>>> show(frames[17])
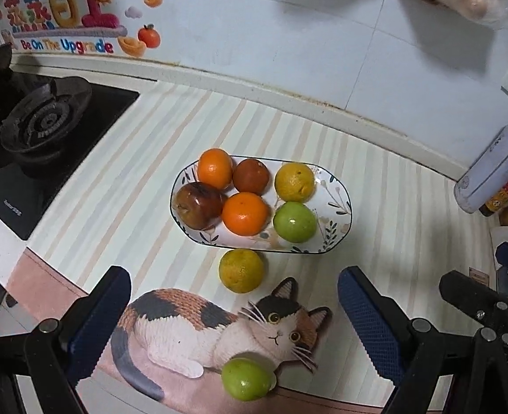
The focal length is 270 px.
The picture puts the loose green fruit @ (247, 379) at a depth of 26.8 centimetres.
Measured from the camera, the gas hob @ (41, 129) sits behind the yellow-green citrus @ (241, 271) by 12.2 centimetres.
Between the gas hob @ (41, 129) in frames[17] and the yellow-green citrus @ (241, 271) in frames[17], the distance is 53.2 centimetres.
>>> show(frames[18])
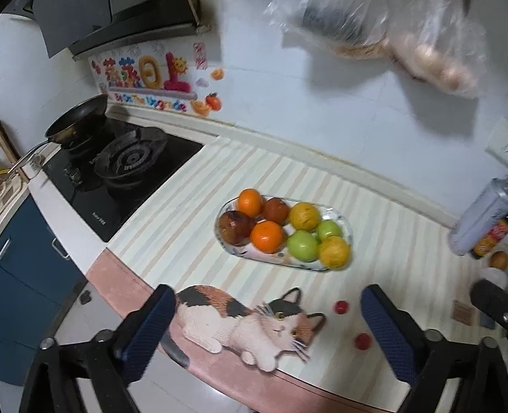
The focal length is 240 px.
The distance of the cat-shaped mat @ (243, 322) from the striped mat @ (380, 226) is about 37.3 centimetres.
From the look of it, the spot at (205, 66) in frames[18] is 56.3 centimetres from the camera.
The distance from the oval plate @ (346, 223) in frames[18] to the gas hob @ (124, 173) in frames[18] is 59.7 centimetres.
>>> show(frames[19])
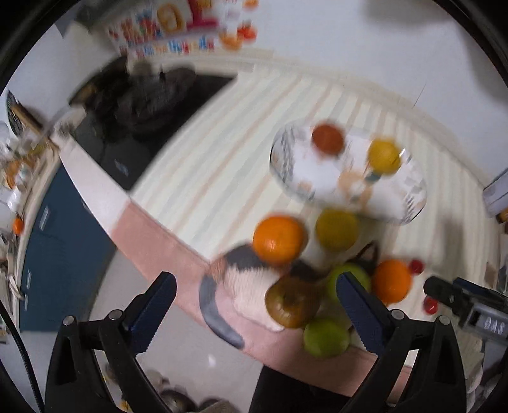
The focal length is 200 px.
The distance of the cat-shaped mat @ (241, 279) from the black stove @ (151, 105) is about 48.4 centimetres.
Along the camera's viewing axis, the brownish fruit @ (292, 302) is 19.4 centimetres out.
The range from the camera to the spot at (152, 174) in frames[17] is 44.3 centimetres.
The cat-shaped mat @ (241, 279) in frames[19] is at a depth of 26.4 centimetres.
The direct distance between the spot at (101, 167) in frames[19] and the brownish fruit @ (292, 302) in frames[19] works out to 53.2 centimetres.
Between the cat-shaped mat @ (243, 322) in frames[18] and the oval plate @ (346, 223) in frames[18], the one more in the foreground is the cat-shaped mat.
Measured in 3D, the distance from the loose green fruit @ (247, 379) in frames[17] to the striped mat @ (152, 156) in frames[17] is 39.4 centimetres.
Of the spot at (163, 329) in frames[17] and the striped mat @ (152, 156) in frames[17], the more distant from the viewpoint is the striped mat @ (152, 156) in frames[17].
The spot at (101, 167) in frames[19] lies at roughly 38.3 centimetres from the camera.
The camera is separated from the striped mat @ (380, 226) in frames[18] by 49.2 centimetres.
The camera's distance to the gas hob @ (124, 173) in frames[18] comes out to 59.9 centimetres.
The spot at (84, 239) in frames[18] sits 49.4 centimetres from the camera.
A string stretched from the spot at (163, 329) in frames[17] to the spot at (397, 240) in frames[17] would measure 39.6 centimetres.
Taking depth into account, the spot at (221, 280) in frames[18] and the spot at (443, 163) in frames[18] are 55.0 centimetres apart.
